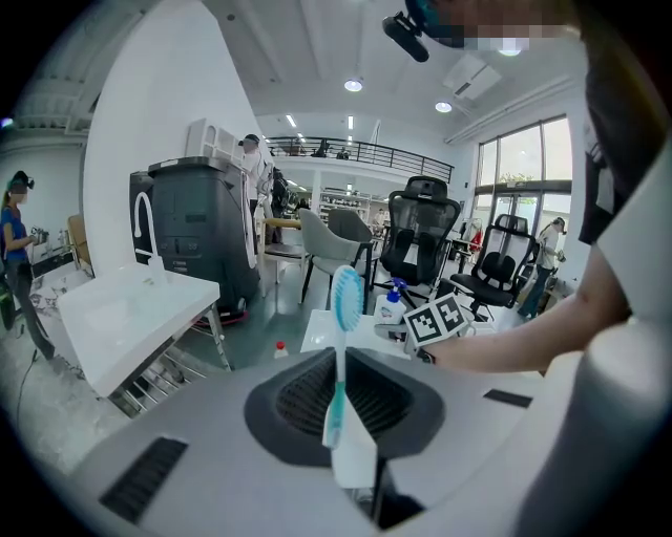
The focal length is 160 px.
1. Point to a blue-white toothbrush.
(343,305)
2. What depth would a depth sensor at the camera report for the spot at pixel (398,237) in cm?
123 cm
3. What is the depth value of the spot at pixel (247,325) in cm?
95 cm
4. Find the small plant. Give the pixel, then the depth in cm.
The camera can't see the small plant from here.
